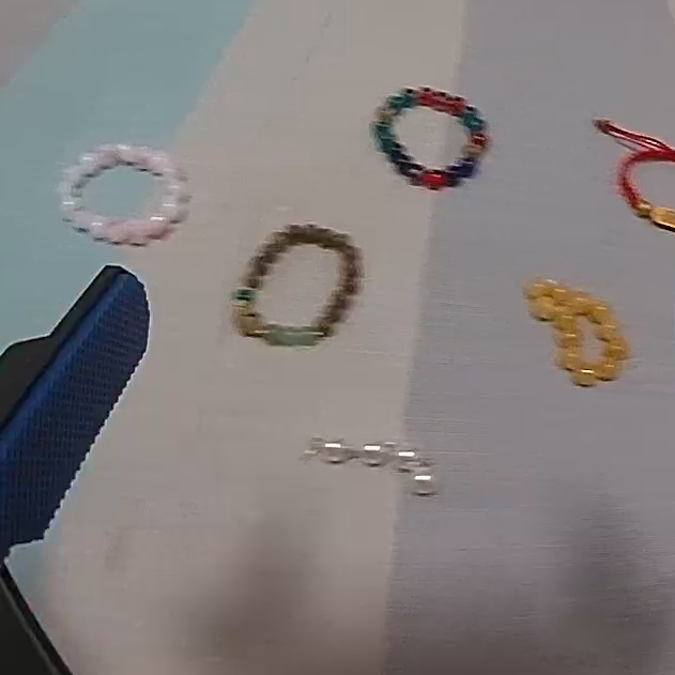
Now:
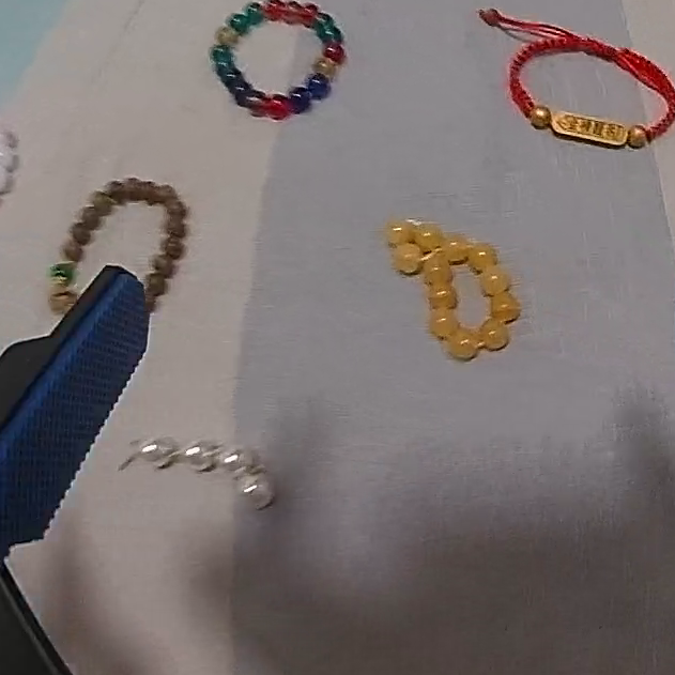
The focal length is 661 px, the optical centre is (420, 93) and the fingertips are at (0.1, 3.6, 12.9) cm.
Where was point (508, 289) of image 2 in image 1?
[620, 336]
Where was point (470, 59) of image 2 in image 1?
[589, 158]
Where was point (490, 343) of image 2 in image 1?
[604, 375]
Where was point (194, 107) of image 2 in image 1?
[359, 171]
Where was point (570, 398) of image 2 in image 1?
[664, 419]
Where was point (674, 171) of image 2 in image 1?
out of view
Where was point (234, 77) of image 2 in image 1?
[396, 150]
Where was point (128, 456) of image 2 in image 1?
[308, 451]
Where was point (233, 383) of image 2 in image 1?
[405, 397]
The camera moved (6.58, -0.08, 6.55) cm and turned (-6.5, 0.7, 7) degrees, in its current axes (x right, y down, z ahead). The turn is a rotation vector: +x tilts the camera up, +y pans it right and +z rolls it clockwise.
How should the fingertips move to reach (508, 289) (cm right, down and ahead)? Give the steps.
Same point in image 1: (620, 336)
Lens distortion: too large to triangulate
Depth by eye ≈ 21.3 cm
Right of the camera ≈ 3.0 cm
Down from the camera ≈ 6.6 cm
Offset = (right, down, depth) - fingertips = (3.0, 6.6, 21.3) - (0.1, 3.6, 12.9) = (2.9, 3.0, 8.4) cm
Between the fingers? no
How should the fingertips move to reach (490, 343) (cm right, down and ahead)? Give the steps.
Same point in image 1: (604, 375)
Lens distortion: too large to triangulate
Depth by eye ≈ 20.1 cm
Right of the camera ≈ 2.3 cm
Down from the camera ≈ 8.0 cm
Offset = (right, down, depth) - fingertips = (2.3, 8.0, 20.1) - (0.1, 3.6, 12.9) = (2.2, 4.4, 7.2) cm
Between the fingers? no
